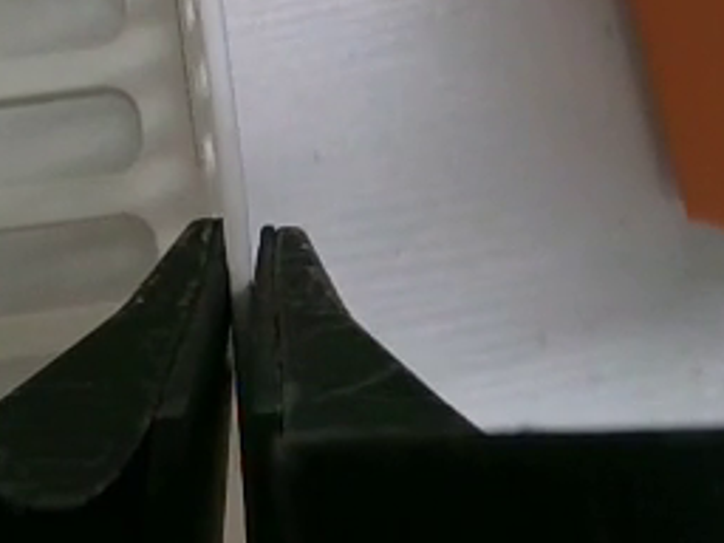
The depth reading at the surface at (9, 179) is 19.8cm.
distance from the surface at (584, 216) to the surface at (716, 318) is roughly 3.6cm
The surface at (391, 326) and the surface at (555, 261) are 3.6cm apart.
